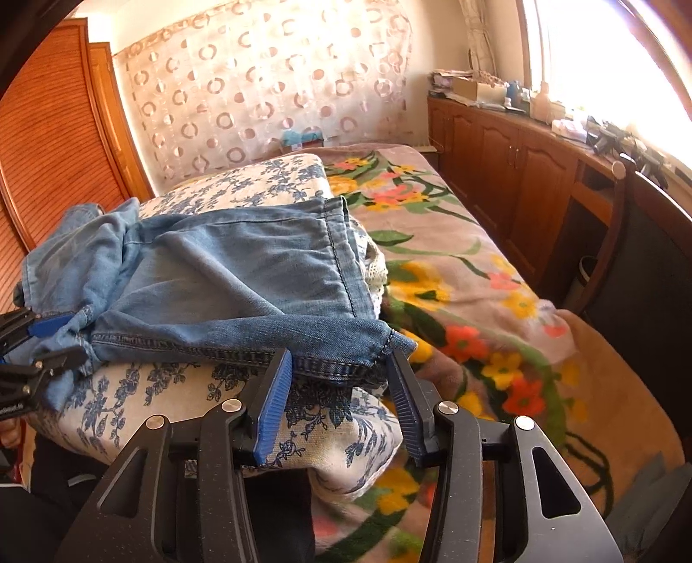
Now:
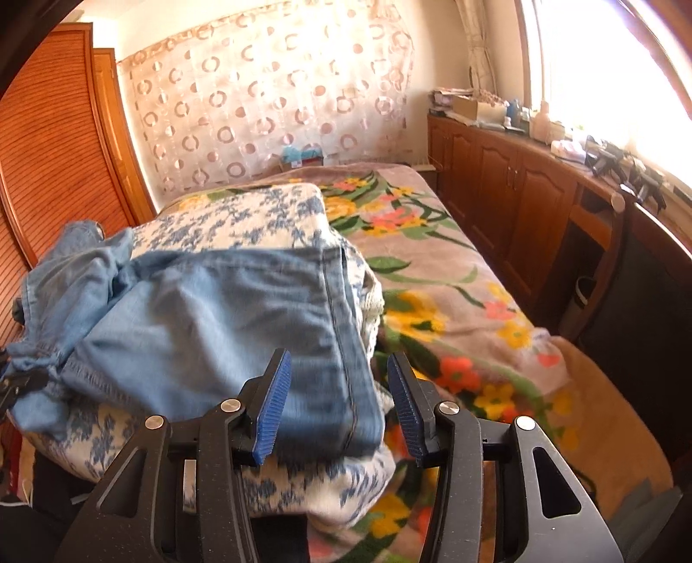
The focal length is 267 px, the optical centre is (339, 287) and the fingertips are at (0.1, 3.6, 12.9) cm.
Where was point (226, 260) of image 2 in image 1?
[228, 218]
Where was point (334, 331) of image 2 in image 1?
[339, 273]
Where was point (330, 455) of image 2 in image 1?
[335, 398]
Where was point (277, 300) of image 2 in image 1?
[278, 247]
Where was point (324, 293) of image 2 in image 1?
[326, 237]
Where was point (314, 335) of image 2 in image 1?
[318, 276]
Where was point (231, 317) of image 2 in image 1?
[232, 269]
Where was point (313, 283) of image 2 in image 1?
[315, 229]
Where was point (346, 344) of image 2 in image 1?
[352, 286]
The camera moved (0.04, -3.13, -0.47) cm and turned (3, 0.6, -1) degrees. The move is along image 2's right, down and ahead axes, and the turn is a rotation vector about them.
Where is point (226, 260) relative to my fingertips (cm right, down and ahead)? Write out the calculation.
Same point in image 1: (228, 218)
Lens distortion: too large to triangulate
Depth by eye ≈ 25.6 cm
Right of the camera ≈ -11.5 cm
Down from the camera ≈ -2.8 cm
From the fingertips = (right, down, depth) - fingertips = (-11.5, -2.8, 25.6) - (0.1, 3.6, 12.9) = (-11.6, -6.4, 12.7) cm
Would the fingertips close on that exact spot? no
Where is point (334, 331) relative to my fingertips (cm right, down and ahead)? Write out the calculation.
Same point in image 1: (339, 273)
Lens distortion: small
With the camera's turn undone = (339, 273) rotated by (-3, -0.6, 1) degrees = (336, 287)
Parallax in y = 287 - 331 = -44 px
Pixels from centre = 287 - 287 = 0 px
Depth = (focal length × move down - pixels from centre × move ahead) / parallax = (267 × (-3.13) - 0 × (-0.47)) / (-44) = (-835.71 - 0) / (-44) = -835.71 / (-44) = 19.0 cm
Right of the camera = (x - centre x) × depth / focal length = (334 - 339) × 19.0 / 267 = -0.4 cm
Down from the camera = (y - centre y) × depth / focal length = (331 - 287) × 19.0 / 267 = 3.1 cm
From the fingertips = (right, down, depth) - fingertips = (-0.4, 3.1, 19.0) - (0.1, 3.6, 12.9) = (-0.5, -0.5, 6.1) cm
Would the fingertips close on that exact spot? no
